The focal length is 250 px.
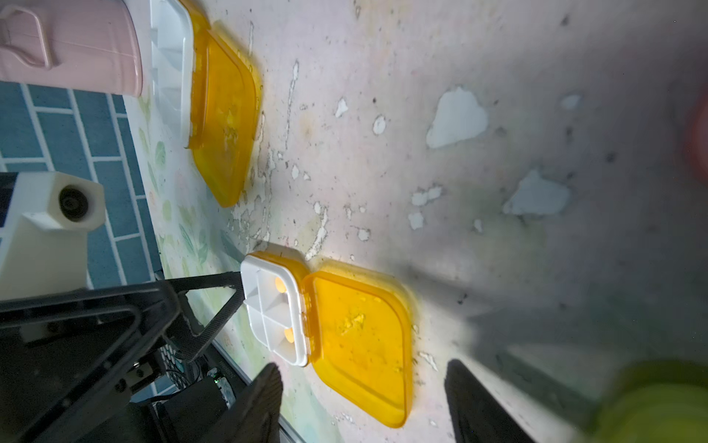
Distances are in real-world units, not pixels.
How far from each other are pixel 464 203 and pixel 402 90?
0.047 m

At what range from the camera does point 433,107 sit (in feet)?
0.300

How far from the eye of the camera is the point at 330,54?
11.5cm

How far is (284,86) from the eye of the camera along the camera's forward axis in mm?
140

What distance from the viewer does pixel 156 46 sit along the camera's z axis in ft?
0.661

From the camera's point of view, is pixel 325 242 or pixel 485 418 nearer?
pixel 485 418

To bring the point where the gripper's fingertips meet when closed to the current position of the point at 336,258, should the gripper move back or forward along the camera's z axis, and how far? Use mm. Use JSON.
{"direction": "forward", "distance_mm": 47}

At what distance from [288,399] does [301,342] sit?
0.328 ft

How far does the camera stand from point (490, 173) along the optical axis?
84mm

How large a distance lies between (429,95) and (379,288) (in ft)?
0.270

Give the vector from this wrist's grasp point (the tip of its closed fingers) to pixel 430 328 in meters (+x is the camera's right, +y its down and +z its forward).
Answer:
(0.033, -0.009, 0.017)

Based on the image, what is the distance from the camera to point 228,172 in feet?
0.613

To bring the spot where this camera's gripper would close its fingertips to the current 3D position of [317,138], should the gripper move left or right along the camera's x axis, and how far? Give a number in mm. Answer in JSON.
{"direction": "left", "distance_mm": 21}

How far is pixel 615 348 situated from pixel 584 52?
0.078m

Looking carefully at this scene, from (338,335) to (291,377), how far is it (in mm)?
94

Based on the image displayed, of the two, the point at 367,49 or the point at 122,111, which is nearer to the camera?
the point at 367,49

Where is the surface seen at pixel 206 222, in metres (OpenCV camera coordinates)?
(-0.156, -0.006, 0.258)

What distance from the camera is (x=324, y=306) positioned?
15.3 cm

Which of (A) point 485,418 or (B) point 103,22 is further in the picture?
(B) point 103,22

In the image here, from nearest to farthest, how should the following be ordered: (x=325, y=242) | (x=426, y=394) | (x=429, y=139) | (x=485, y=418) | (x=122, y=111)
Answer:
(x=485, y=418)
(x=429, y=139)
(x=426, y=394)
(x=325, y=242)
(x=122, y=111)

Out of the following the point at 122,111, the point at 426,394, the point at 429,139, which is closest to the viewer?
the point at 429,139

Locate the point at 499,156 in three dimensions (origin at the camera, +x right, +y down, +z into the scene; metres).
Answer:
(0.047, -0.022, 0.082)

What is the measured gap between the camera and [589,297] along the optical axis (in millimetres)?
75

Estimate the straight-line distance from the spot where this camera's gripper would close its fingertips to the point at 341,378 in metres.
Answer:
0.071

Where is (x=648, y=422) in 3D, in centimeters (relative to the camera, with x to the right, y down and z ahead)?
(8.2, 5.1, 7.0)

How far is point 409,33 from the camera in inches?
3.59

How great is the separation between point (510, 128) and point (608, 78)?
23 mm
